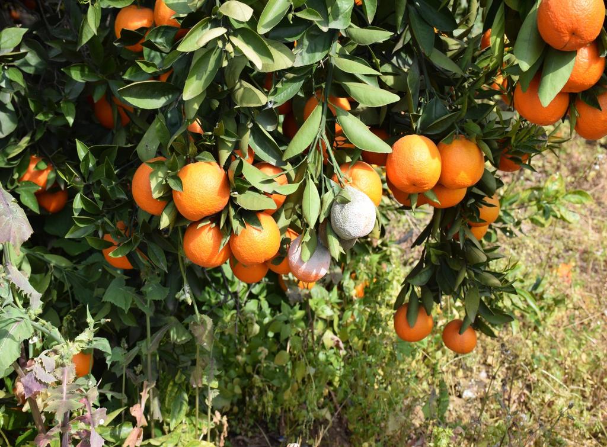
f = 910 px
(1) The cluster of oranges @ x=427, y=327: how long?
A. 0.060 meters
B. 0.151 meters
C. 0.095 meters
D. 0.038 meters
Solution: B. 0.151 meters
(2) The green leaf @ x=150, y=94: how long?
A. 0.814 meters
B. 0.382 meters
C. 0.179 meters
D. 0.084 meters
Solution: D. 0.084 meters
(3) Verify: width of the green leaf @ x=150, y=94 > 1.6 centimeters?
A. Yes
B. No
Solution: A. Yes
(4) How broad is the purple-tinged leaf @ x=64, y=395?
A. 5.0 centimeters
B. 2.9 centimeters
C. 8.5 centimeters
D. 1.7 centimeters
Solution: A. 5.0 centimeters
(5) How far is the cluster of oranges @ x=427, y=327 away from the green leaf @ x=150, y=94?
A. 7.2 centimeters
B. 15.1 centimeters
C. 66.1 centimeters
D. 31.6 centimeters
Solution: C. 66.1 centimeters
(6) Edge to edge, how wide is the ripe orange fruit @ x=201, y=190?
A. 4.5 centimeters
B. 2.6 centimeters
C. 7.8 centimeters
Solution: C. 7.8 centimeters
